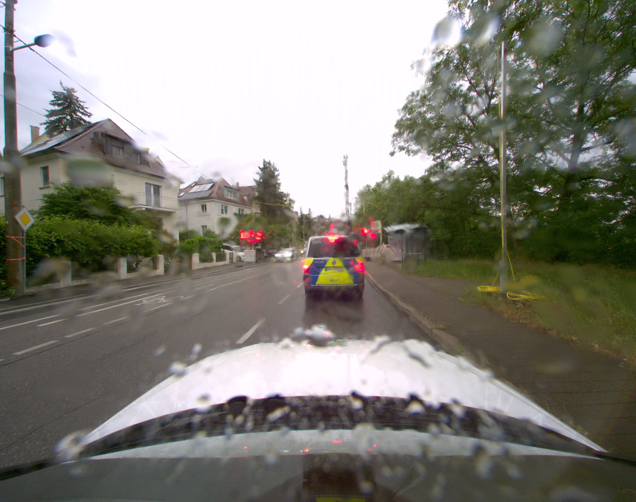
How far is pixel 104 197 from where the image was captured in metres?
14.1

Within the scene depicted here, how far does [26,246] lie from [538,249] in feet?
64.9

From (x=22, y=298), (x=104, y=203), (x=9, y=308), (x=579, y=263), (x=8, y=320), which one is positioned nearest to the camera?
(x=8, y=320)

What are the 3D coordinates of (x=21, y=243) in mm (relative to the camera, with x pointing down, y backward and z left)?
(-243, -8070, 9532)

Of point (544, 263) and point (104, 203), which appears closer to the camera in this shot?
point (544, 263)

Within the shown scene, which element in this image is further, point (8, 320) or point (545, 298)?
point (8, 320)

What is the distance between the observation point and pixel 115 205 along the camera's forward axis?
15.0m

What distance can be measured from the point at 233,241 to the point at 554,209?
2814 centimetres

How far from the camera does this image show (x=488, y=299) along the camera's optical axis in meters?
5.12

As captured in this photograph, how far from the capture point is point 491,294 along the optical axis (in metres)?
4.92

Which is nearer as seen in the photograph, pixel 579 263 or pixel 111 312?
pixel 111 312

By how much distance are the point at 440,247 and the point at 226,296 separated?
19800 mm

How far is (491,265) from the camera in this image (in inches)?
476

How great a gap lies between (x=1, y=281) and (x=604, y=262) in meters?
22.3

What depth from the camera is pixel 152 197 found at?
893 inches

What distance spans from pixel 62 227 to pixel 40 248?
3.51 feet

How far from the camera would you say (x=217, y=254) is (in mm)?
21266

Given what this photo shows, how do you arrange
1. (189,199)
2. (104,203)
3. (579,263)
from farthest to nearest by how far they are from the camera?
(189,199)
(104,203)
(579,263)

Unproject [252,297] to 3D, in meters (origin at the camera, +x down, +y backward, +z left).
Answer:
(1.45, -7.88, 2.11)

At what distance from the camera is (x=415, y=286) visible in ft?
27.8

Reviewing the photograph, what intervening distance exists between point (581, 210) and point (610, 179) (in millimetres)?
1580

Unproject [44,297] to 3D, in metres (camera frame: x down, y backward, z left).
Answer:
(1.43, -7.82, 8.53)

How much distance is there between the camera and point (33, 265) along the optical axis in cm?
891
